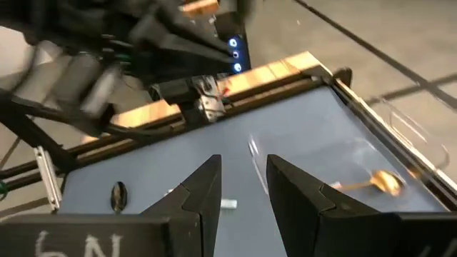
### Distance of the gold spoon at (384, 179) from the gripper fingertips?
About 0.396 m.

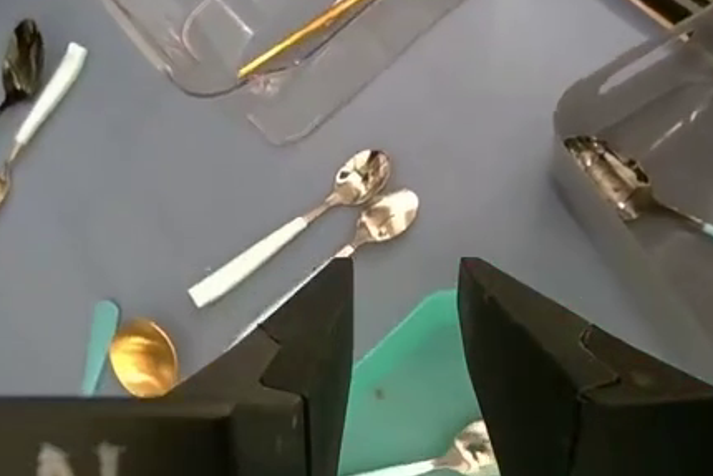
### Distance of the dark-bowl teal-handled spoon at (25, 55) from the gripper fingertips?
About 0.441 m.

